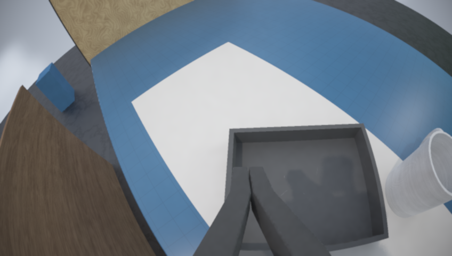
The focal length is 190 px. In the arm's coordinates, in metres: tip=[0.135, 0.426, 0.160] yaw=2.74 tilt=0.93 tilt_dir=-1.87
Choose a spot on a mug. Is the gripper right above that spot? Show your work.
Mug: at (421, 177)
Where the gripper would land if lowered vertically: (254, 213)
Error right in the image ≈ 0.197 m
Error up in the image ≈ -0.011 m, after correcting for the viewing angle (in raw pixels, the point is above the landing spot)
Image right, in the arm's axes = (cos(yaw), sin(yaw)) = (cos(2.74), sin(2.74)) = (-0.920, 0.391)
Image up, in the arm's axes = (-sin(yaw), cos(yaw)) = (-0.391, -0.920)
Move = error right · image right + error up · image up = 0.197 · (-0.920, 0.391) + (-0.011) · (-0.391, -0.920) = (-0.177, 0.087) m
Goal = tip + move = (0.135, 0.426) + (-0.177, 0.087) = (-0.042, 0.513) m
Length of the move = √((-0.177)² + 0.087²) = 0.197 m
Lined up (within 0.02 m)? 0.197 ≥ 0.02, so no
